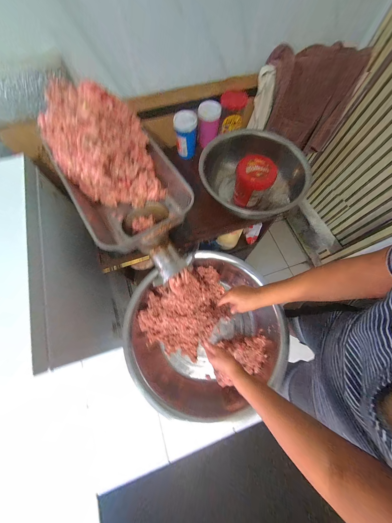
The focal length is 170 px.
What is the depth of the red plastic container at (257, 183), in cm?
63.6
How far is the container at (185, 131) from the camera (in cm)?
72.2
